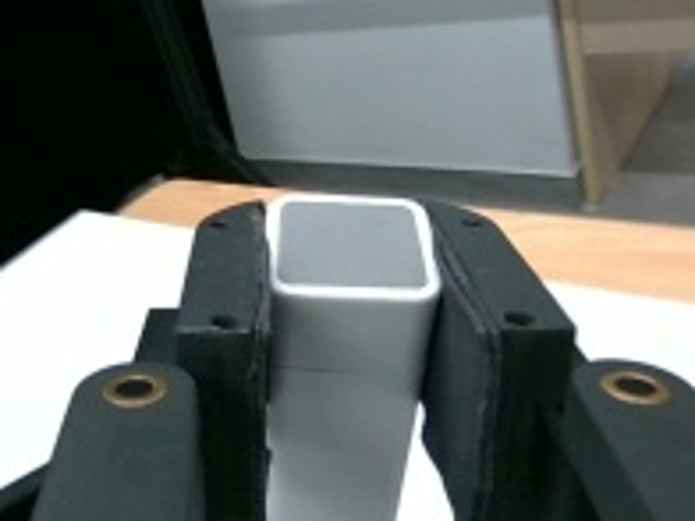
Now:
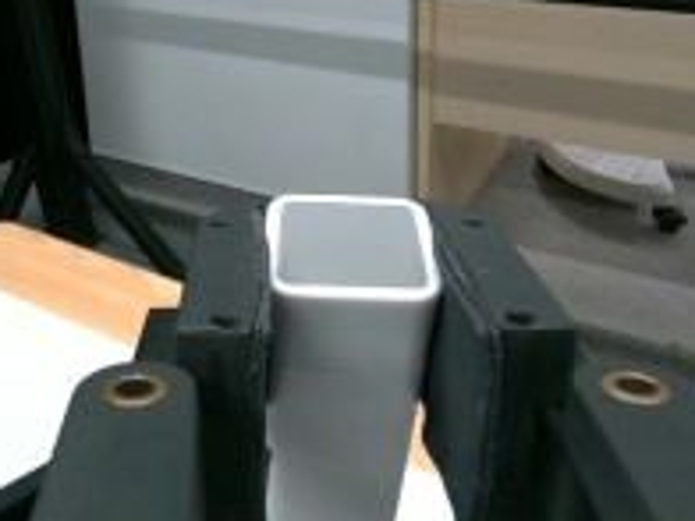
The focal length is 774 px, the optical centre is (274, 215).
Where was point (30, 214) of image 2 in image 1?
hidden
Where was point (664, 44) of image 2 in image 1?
out of view
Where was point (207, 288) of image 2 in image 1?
on the gripper
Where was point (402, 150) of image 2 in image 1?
[554, 93]
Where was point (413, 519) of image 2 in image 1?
[666, 350]
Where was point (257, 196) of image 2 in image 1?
[407, 170]
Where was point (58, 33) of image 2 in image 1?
[190, 40]
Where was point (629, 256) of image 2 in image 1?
out of view
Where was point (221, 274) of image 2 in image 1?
on the gripper
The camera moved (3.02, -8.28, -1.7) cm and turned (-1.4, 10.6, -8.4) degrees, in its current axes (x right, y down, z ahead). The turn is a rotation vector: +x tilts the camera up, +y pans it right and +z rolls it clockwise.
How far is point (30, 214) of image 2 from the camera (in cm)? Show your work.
Same point in image 1: hidden, so can't triangulate
Estimated depth ~ 188.2 cm
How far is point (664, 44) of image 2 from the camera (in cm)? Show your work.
Same point in image 1: out of view, so can't triangulate
Estimated depth ~ 122.3 cm
